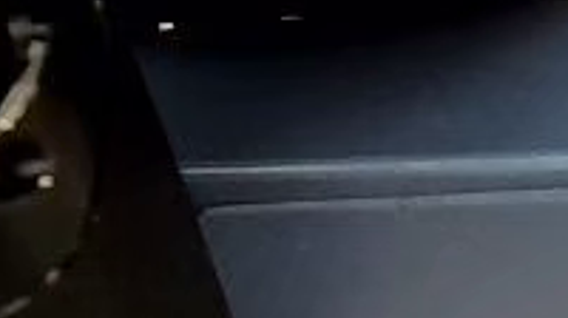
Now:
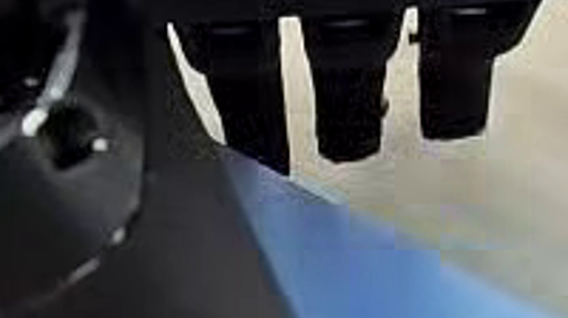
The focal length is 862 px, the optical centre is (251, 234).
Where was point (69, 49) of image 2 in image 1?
on the gripper
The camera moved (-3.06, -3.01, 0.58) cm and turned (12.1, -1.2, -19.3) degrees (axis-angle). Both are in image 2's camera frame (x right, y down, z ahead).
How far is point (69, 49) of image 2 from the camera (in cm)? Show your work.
Same point in image 1: it moves with the camera, so can't triangulate
Estimated depth ≈ 5.5 cm
